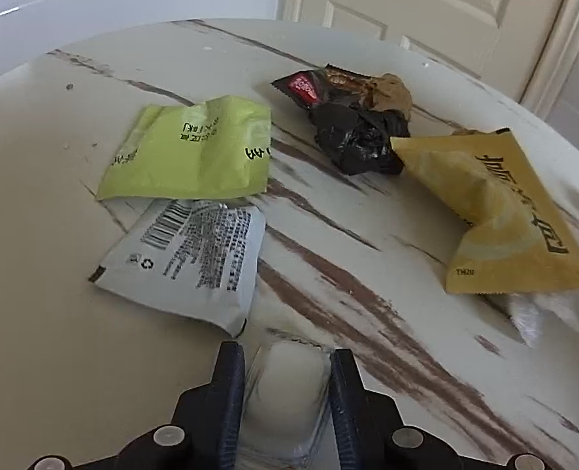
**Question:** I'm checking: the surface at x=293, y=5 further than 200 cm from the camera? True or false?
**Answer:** False.

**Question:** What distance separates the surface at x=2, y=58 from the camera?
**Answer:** 93.7 cm.

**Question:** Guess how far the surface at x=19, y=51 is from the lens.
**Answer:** 96.6 cm.

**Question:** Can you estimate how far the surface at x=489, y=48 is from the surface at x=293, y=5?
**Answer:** 77.2 cm.

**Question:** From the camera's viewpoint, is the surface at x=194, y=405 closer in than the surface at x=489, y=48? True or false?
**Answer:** True.

